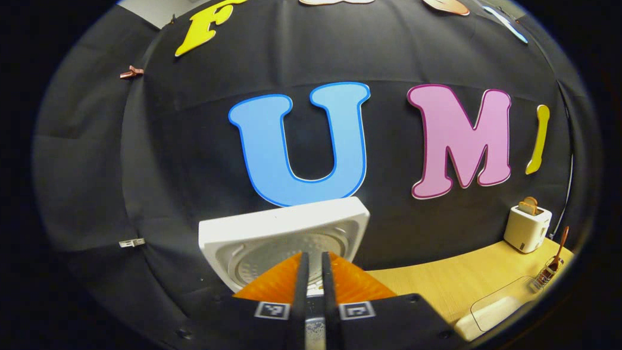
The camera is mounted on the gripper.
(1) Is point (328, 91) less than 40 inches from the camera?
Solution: yes
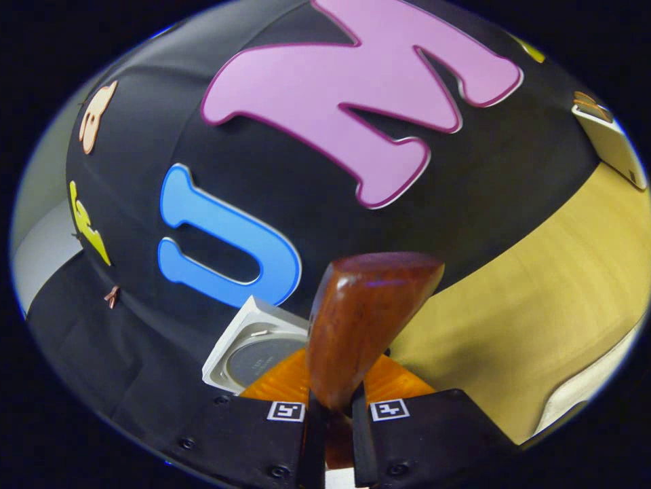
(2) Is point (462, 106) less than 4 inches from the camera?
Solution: no
